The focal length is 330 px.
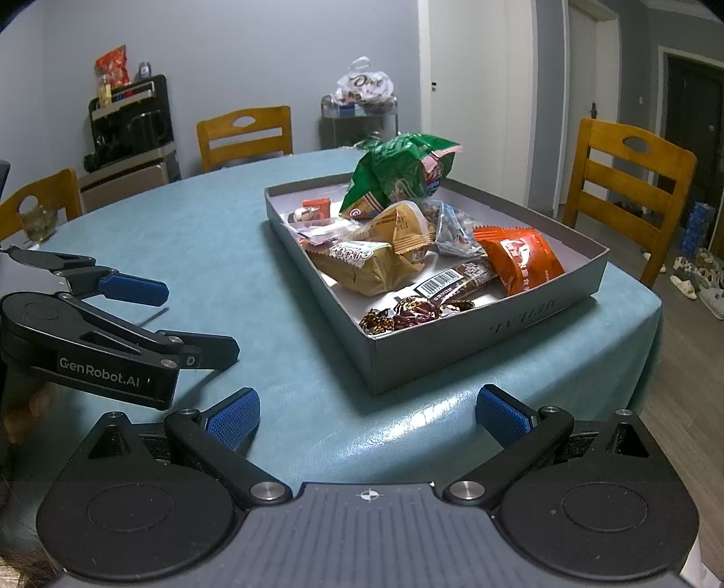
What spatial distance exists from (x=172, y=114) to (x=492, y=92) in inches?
77.55

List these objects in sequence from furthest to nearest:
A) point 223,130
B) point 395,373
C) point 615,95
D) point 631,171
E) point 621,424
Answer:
point 631,171, point 615,95, point 223,130, point 395,373, point 621,424

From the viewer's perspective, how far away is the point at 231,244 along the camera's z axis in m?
0.344

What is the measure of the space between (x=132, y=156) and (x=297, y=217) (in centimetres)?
131.2

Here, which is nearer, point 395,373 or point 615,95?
point 395,373

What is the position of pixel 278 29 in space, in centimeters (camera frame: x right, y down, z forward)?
(-45.5, -134.7, 117.3)

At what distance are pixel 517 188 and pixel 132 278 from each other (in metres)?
2.570

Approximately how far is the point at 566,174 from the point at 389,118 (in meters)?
1.880

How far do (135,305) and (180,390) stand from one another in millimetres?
132

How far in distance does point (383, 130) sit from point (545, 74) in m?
1.395

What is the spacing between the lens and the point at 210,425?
0.096m

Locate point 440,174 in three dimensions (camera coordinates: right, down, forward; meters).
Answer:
(0.070, -0.135, 0.321)

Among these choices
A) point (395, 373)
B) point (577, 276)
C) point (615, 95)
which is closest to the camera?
point (395, 373)

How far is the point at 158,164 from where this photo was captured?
1049 mm

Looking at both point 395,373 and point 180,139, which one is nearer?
point 395,373

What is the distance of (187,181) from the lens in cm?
66.9

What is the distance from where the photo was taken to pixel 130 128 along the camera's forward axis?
1.052 meters

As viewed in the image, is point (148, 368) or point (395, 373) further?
point (395, 373)

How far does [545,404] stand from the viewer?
0.596 ft

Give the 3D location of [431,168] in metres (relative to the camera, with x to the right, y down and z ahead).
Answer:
(0.058, -0.131, 0.299)

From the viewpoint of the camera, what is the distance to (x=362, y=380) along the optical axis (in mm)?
189

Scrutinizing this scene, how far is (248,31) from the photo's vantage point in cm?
112.8

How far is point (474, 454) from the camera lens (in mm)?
168
